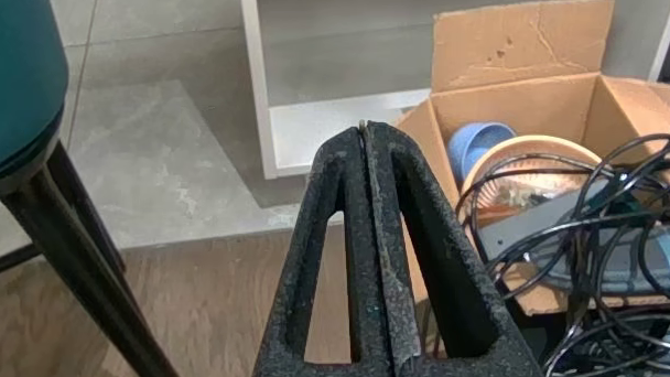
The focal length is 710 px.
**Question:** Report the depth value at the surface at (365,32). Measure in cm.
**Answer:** Maybe 130.4 cm.

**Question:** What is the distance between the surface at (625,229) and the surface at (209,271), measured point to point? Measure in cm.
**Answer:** Looks like 62.7 cm.

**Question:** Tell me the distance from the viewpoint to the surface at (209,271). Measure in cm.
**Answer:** Maybe 109.0 cm.

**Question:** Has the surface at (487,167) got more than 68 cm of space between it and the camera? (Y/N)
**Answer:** Y

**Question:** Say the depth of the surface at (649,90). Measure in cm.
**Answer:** The camera is 100.3 cm from the surface at (649,90).

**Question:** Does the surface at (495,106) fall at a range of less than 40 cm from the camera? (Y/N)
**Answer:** N

